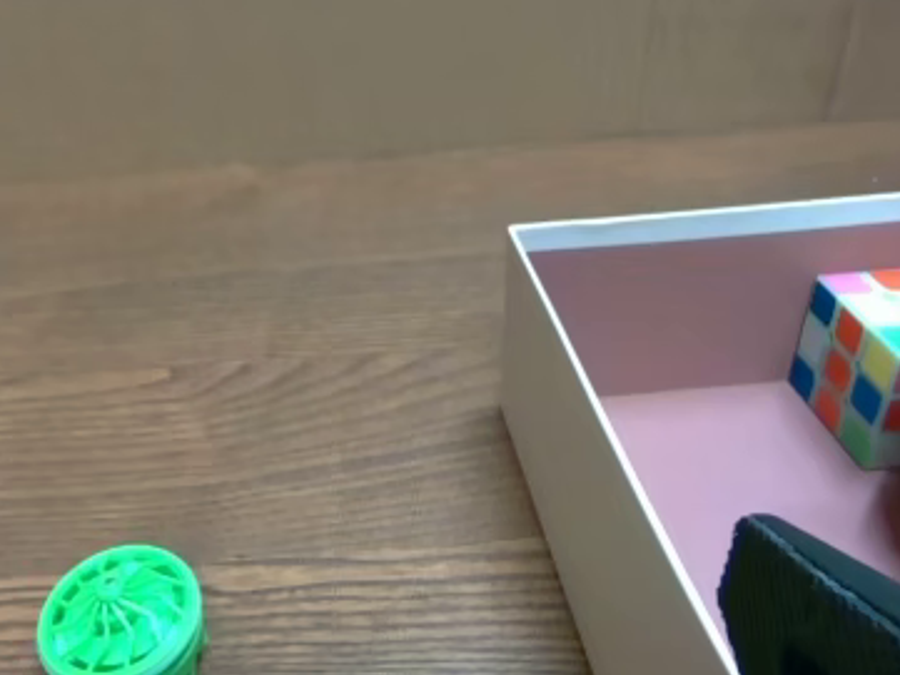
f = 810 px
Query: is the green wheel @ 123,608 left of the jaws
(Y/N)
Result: Y.
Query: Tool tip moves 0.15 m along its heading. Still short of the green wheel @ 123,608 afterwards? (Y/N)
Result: N.
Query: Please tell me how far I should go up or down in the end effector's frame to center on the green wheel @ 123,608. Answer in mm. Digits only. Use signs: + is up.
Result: -141
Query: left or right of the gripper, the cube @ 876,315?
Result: right
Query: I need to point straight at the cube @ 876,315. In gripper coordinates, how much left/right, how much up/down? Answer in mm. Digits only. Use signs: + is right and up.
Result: 208, -84
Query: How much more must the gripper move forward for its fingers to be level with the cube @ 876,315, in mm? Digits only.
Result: 195
